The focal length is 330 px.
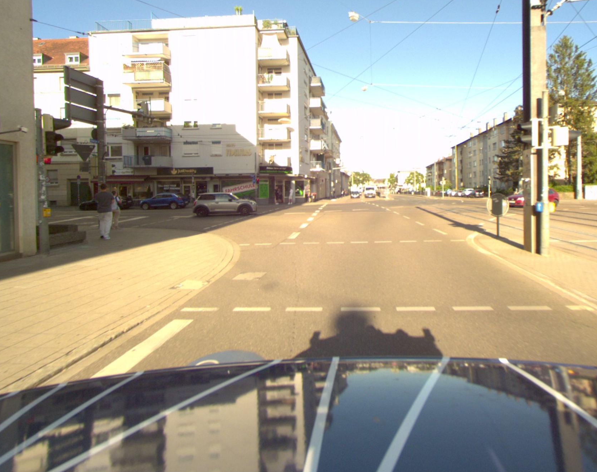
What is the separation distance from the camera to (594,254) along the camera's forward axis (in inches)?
283

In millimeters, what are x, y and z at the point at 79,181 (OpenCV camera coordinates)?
(-21436, -5601, 34736)

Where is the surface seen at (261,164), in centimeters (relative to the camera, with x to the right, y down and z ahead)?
(-374, -757, 3412)

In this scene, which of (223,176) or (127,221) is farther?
(223,176)

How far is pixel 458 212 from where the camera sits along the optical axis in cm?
1975

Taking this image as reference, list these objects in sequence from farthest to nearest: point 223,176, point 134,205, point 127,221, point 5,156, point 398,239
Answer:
point 134,205
point 223,176
point 127,221
point 398,239
point 5,156

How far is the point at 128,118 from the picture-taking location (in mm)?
35175

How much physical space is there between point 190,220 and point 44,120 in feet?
38.6

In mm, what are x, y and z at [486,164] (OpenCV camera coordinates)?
(45045, -16804, 71718)

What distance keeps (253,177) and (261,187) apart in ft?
8.06

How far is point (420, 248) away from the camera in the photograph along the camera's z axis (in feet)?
28.5

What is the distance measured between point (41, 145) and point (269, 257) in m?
5.66

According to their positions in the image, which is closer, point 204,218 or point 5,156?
point 5,156

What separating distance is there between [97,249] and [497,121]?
86177 mm

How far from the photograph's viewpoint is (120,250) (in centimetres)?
988

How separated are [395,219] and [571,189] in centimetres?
3388

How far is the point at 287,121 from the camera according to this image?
33.6 m

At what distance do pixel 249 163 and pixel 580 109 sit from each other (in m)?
37.6

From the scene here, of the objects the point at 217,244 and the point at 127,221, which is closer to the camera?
the point at 217,244

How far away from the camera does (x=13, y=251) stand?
8193 millimetres

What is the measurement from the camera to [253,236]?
40.7ft

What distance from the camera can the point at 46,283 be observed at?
6.72 metres

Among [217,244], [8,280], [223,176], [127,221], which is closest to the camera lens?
[8,280]
